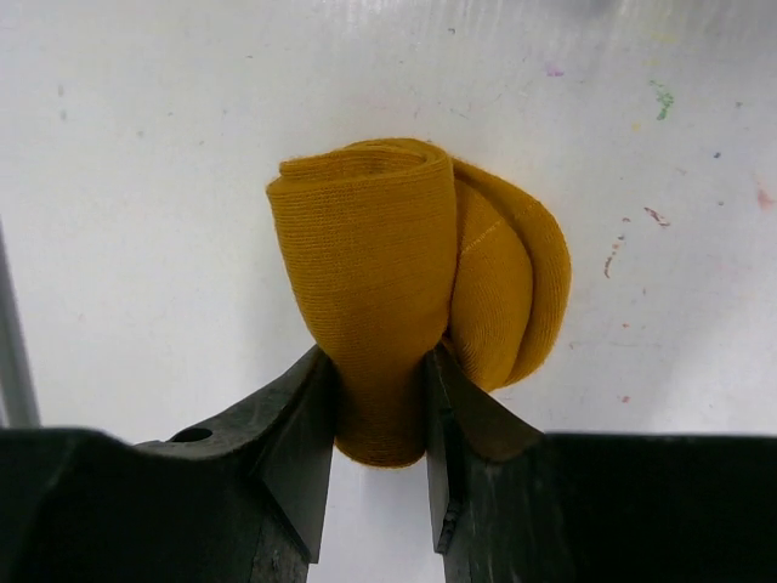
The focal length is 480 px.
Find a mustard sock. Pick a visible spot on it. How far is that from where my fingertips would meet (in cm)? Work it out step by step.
Where the fingertips would meet: at (381, 348), depth ~ 14.9 cm
Mustard sock: at (410, 248), depth ~ 11.5 cm
Ahead = object depth - fingertip depth = 11.5 - 14.9 = -3.4 cm
Right of the fingertips ~ 0.8 cm
Down from the fingertips ~ -2.8 cm
Distance = sqrt(ahead**2 + right**2 + down**2) = sqrt((-3.4)**2 + 0.8**2 + (-2.8)**2) = 4.5 cm
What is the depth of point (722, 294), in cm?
14.1
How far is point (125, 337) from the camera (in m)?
0.187
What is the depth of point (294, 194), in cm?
10.6
